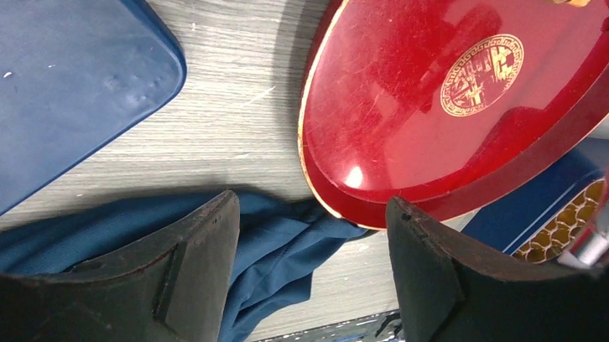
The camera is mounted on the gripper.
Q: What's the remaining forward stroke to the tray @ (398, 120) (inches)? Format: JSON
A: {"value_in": 4.5}
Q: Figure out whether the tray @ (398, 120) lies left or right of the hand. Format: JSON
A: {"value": "right"}
